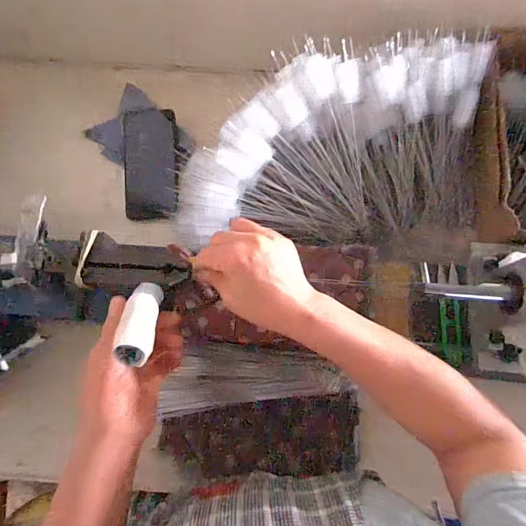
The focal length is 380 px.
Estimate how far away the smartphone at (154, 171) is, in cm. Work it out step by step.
Edge pixels: (150, 109), (150, 221)
Actual size parallel to the image plane ≈ 16.4 cm
Apparent size = 221 - 109 = 112 px
Distance = focal length * actual size / apparent size = 380 * 16.4 / 112 = 55.6 cm
